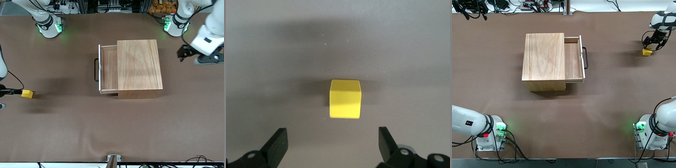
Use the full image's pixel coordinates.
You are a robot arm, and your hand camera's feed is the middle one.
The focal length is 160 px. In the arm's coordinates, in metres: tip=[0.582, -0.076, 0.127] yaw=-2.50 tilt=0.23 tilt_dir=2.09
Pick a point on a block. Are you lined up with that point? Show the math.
Block: pixel (344, 99)
Where the gripper would land: (337, 92)
Offset right in the picture: about 0.012 m
Offset up in the picture: about -0.013 m
Picture right, in the arm's axes = (cos(yaw), sin(yaw)) = (cos(-2.50), sin(-2.50)) = (-0.801, -0.598)
Picture up, in the arm's axes = (-sin(yaw), cos(yaw)) = (0.598, -0.801)
Move = offset right * picture right + offset up * picture up = 0.012 * (-0.801, -0.598) + (-0.013) * (0.598, -0.801) = (-0.017, 0.003) m
New position = tip + move = (0.582, -0.076) + (-0.017, 0.003) = (0.565, -0.073) m
Length of the move = sqrt((-0.017)^2 + 0.003^2) = 0.017 m
Lined up (within 0.02 m)? 0.017 < 0.02, so yes
